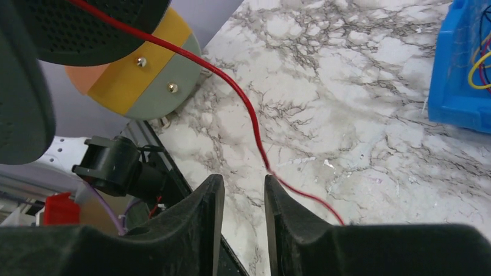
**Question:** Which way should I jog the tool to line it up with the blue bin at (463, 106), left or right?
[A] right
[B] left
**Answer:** [A] right

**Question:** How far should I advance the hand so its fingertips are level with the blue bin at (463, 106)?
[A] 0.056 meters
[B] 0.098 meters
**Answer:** [B] 0.098 meters

